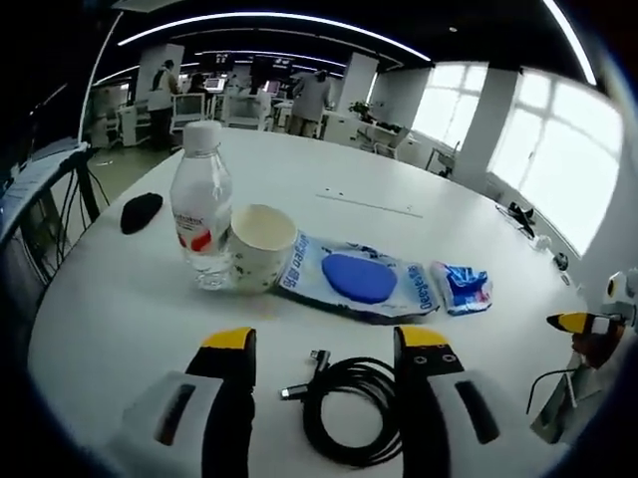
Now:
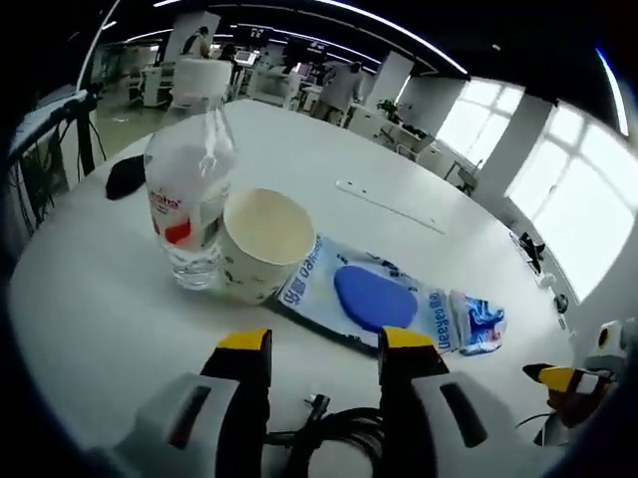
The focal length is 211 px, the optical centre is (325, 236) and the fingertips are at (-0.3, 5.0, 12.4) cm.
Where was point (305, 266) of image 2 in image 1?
[296, 258]
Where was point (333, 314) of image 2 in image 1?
[324, 291]
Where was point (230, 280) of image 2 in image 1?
[241, 273]
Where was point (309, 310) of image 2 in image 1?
[305, 290]
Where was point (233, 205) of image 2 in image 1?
[236, 219]
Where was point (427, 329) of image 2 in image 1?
[409, 295]
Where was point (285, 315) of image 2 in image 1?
[285, 296]
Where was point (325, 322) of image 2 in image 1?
[318, 297]
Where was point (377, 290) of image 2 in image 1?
[359, 270]
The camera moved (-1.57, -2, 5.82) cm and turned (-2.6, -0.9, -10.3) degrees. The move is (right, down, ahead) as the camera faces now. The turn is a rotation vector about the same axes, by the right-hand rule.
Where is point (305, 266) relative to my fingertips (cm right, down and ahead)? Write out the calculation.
In image 1: (296, 258)
Lens distortion: small
Corrected for the turn = (296, 258) rotated by (2.6, 0.9, 10.3) degrees = (297, 243)
Disparity in y = 243 - 266 = -23 px
Pixels from centre = 243 - 236 = 7 px
Depth = (focal length * move down - pixels from centre * move ahead) / disparity = (211 * (-2) - 7 * 5.82) / (-23) = (-422 - 40.74) / (-23) = -462.74 / (-23) = 20.1 cm
Right of the camera = (x - centre x) * depth / focal length = (305 - 325) * 20.1 / 211 = -1.9 cm
Down from the camera = (y - centre y) * depth / focal length = (266 - 236) * 20.1 / 211 = 2.9 cm
Offset = (right, down, depth) - fingertips = (-1.9, 2.9, 20.1) - (-0.3, 5.0, 12.4) = (-1.6, -2.1, 7.7) cm
Between the fingers? no
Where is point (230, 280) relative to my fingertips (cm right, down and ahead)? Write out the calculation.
In image 1: (241, 273)
Lens distortion: small
Corrected for the turn = (241, 273) rotated by (2.6, 0.9, 10.3) degrees = (241, 248)
Disparity in y = 248 - 280 = -32 px
Pixels from centre = 248 - 236 = 12 px
Depth = (focal length * move down - pixels from centre * move ahead) / disparity = (211 * (-2) - 12 * 5.82) / (-32) = (-422 - 69.84) / (-32) = -491.84 / (-32) = 15.4 cm
Right of the camera ~ -7.6 cm
Down from the camera ~ 3.5 cm
Offset = (right, down, depth) - fingertips = (-7.6, 3.5, 15.4) - (-0.3, 5.0, 12.4) = (-7.3, -1.5, 3.0) cm
Between the fingers? no
